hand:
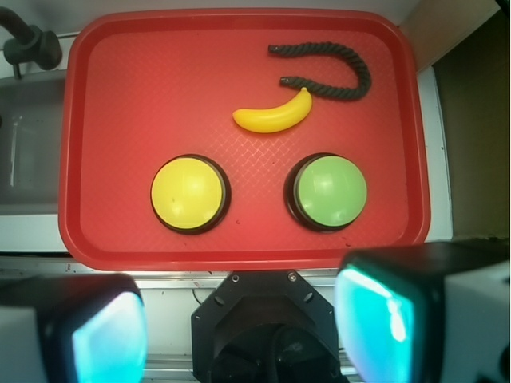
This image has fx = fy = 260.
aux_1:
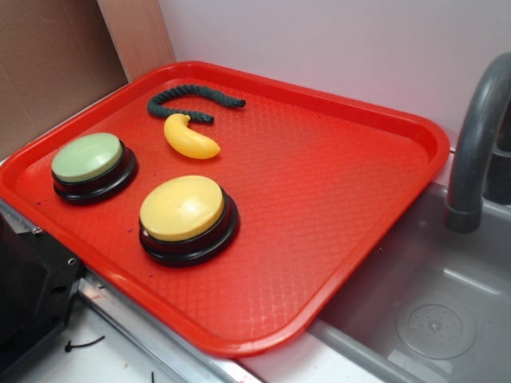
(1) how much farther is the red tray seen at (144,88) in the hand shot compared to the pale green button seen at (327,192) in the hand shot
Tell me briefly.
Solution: The gap is 1.8 in.
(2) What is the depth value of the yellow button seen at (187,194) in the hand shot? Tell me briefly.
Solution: 10.3 in or so.
